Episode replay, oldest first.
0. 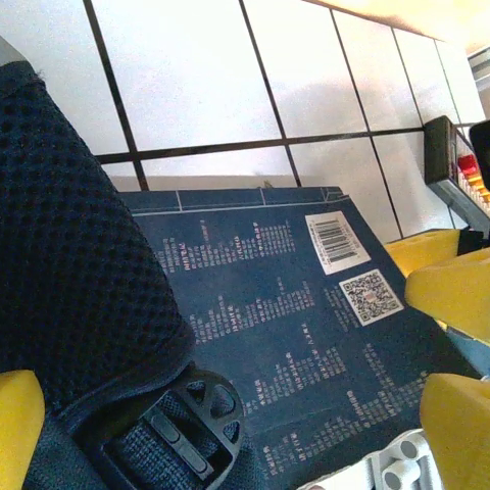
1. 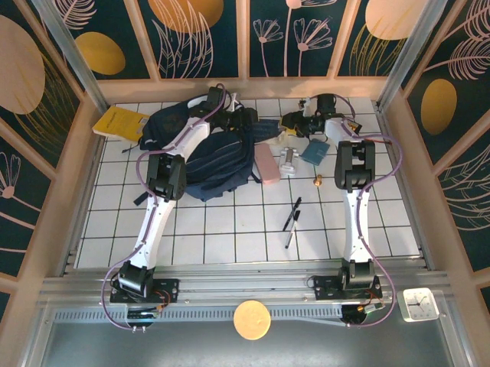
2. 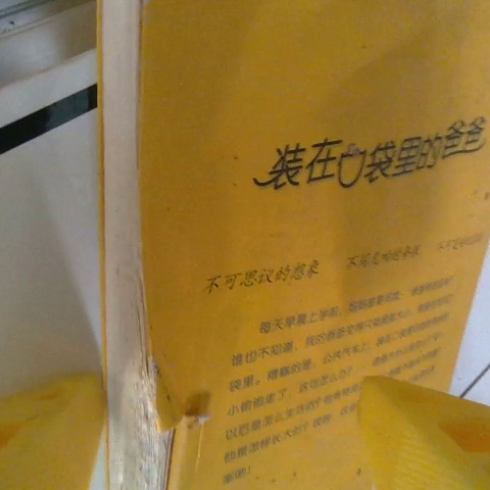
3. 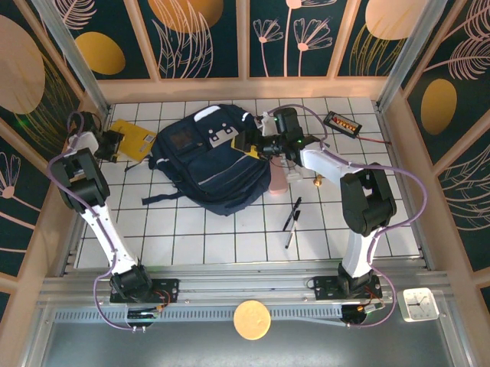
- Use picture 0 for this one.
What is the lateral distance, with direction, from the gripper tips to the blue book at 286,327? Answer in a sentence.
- In the left-right direction, the blue book at 286,327 is displaced from the claw by 26 mm right.
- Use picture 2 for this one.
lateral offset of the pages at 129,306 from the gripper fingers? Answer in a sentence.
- The TCP must translate sideways to align with the pages at 129,306, by 20 mm left.
